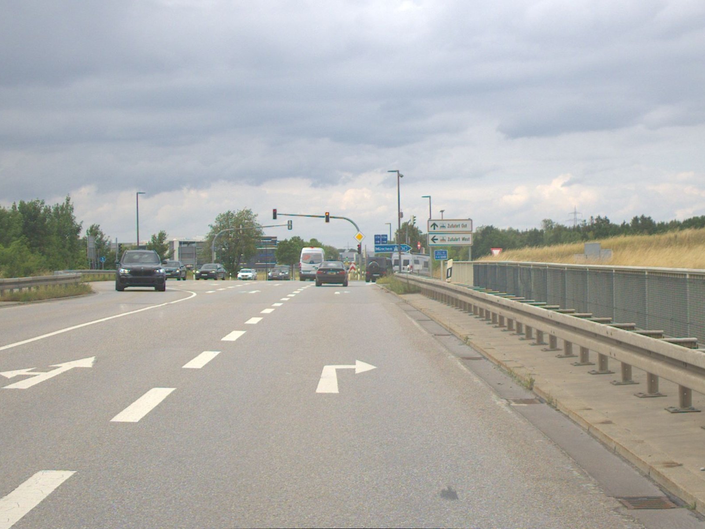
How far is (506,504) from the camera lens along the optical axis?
9132 mm

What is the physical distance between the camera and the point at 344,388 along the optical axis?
17.1 meters

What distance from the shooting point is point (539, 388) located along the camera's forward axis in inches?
640

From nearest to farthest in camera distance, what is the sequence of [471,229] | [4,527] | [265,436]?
1. [4,527]
2. [265,436]
3. [471,229]

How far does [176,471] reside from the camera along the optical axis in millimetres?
10549

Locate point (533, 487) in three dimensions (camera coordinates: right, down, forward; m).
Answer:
(1.18, 1.44, 9.87)

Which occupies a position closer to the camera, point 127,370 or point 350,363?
point 127,370

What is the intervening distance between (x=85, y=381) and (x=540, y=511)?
9.86 metres

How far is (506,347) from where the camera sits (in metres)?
23.3

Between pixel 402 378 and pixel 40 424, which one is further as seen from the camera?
pixel 402 378

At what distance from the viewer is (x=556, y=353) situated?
21.6 metres

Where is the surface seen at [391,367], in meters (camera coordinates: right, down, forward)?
(0.52, 1.38, 20.33)

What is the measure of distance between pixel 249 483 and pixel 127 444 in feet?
7.48

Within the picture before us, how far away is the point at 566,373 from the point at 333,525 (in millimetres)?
9996

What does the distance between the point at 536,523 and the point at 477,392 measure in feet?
26.1

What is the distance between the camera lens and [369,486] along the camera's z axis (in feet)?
32.7

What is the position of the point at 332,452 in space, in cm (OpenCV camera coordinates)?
(-15, 143, 1159)

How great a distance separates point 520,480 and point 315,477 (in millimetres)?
1377

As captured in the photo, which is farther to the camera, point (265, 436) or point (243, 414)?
point (243, 414)

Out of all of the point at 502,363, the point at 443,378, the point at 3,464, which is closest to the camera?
the point at 3,464

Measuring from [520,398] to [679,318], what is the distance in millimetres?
2733

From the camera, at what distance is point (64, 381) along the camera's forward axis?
1771cm

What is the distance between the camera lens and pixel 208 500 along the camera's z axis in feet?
30.5
